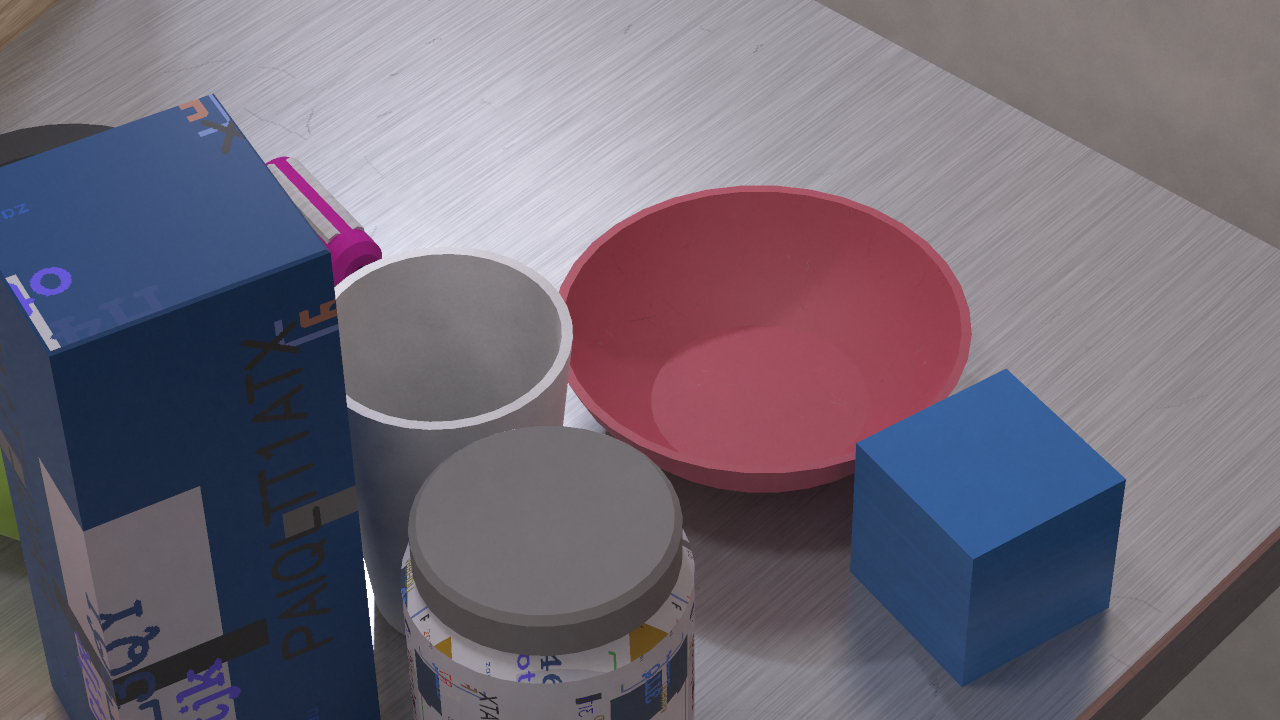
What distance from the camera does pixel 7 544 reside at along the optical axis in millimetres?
955

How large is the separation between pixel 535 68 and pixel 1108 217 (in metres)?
0.207

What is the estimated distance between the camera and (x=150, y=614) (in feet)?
2.664

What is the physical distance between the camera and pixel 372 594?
939mm

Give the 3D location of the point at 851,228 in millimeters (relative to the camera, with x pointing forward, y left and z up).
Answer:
(1006, -66, 41)

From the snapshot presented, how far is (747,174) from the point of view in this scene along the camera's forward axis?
42.21 inches

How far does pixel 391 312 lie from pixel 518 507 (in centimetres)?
10.8

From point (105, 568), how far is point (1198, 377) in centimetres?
37.2

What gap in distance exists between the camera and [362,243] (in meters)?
1.021

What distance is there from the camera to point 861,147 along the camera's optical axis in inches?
42.58

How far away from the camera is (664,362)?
3.285ft

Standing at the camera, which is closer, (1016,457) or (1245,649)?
(1016,457)

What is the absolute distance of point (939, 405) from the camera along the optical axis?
3.006 feet

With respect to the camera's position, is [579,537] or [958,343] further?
[958,343]

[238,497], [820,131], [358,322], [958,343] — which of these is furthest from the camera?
[820,131]

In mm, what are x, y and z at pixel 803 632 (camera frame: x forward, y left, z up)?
(926, -47, -79)

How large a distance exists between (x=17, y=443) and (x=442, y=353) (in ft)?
0.469
